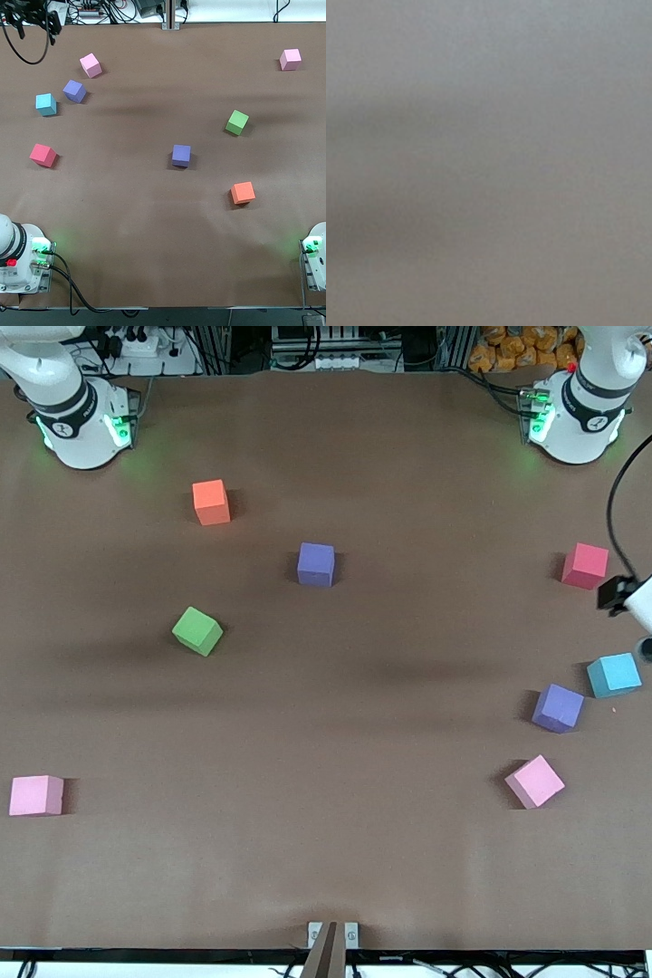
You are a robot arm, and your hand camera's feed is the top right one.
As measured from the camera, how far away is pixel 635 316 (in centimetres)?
58.9

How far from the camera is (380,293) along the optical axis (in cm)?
57.1

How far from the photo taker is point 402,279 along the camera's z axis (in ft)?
1.87

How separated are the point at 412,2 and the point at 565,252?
249mm

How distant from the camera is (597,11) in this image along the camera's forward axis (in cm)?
53.1

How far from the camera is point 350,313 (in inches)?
22.59

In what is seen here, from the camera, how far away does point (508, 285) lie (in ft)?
1.89

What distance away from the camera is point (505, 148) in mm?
551

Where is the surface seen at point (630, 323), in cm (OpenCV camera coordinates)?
(12.4, 14.1, 59.0)

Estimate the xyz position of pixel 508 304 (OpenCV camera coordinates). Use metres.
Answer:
(0.016, 0.124, 0.580)

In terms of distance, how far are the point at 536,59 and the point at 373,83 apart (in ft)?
0.45

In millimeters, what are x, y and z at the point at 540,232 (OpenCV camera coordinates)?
(43, 59, 568)

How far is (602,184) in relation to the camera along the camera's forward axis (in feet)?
1.84

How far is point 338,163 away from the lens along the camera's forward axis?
0.55m
